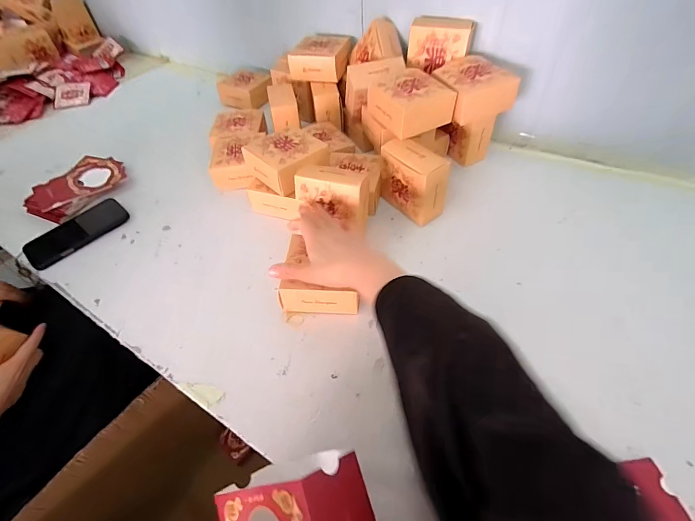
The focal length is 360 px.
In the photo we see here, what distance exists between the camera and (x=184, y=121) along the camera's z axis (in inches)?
35.58

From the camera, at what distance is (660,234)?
50.3cm

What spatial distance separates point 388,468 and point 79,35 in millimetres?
1583

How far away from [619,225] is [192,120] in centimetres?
92.1

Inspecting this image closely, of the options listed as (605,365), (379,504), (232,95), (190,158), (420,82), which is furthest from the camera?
(232,95)

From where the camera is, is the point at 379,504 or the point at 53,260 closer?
the point at 379,504

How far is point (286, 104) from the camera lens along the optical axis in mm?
697

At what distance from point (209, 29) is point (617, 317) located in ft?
3.899

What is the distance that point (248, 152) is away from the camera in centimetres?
57.5

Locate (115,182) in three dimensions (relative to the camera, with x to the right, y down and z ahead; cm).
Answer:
(-45.4, -15.3, 70.7)

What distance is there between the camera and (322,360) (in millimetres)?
449

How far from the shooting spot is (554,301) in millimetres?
489

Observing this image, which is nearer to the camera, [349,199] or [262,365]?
[262,365]

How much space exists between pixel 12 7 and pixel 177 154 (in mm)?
998

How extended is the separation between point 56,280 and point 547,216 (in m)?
0.781

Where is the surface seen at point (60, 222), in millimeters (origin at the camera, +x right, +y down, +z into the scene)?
(-514, -69, 647)

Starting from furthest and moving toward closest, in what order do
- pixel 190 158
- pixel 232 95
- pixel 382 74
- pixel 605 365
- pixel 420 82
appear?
1. pixel 232 95
2. pixel 190 158
3. pixel 382 74
4. pixel 420 82
5. pixel 605 365

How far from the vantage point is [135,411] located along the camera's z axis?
73.4 cm

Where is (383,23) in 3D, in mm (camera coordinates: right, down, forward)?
(69, -457, 696)

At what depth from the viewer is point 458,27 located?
61.0cm

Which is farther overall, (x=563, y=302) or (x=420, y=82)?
(x=420, y=82)

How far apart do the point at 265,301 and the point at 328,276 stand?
13.8 cm

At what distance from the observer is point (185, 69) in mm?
1095
